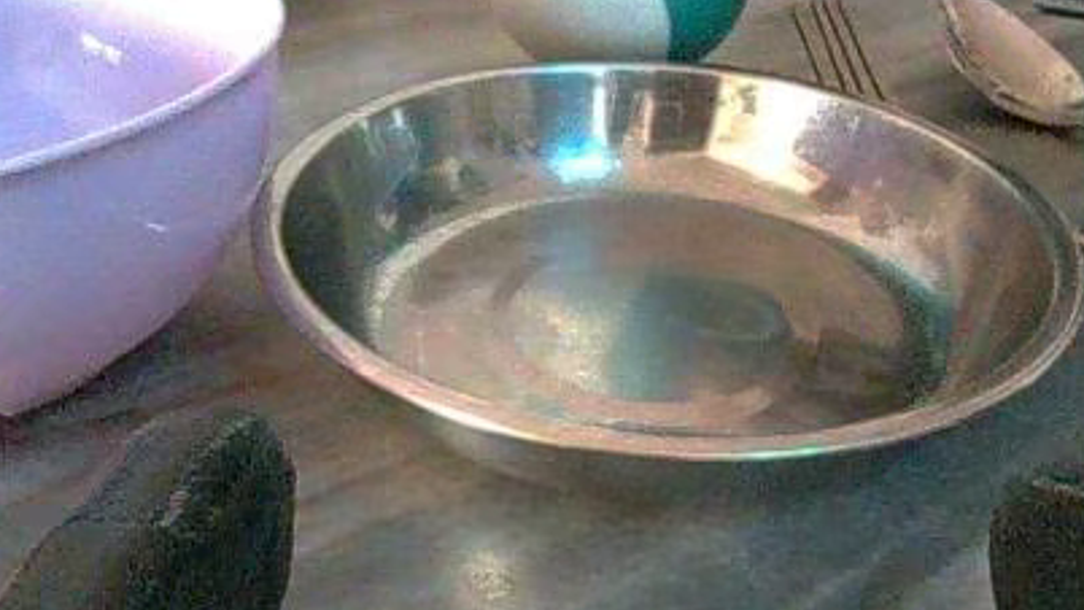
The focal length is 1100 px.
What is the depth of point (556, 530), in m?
0.18
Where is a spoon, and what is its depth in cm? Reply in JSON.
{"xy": [1023, 74], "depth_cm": 33.5}
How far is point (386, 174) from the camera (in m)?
0.24
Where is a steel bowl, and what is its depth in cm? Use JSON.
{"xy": [640, 276], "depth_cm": 23.8}
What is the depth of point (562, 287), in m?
0.23
